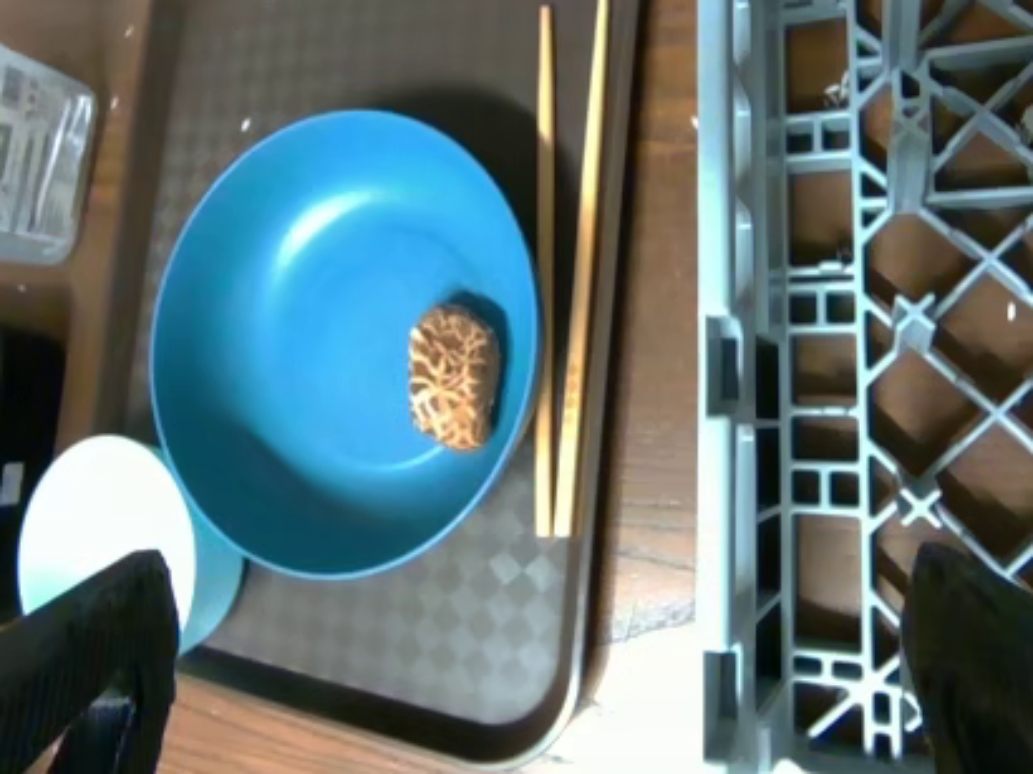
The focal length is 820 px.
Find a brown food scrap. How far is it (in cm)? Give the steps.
Location: (449, 339)
Edges: (454, 306), (454, 447)
Span in pixels = 447 - 306 = 141 px
Actual span ≈ 6.1 cm
Depth = focal length * actual span / span in pixels = 820 * 6.1 / 141 = 35.5 cm
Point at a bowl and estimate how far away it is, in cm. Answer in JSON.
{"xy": [348, 230], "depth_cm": 41.2}
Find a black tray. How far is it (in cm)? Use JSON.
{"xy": [348, 3], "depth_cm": 43.5}
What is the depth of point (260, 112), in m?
0.450
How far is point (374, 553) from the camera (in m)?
0.346
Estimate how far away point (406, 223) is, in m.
0.400
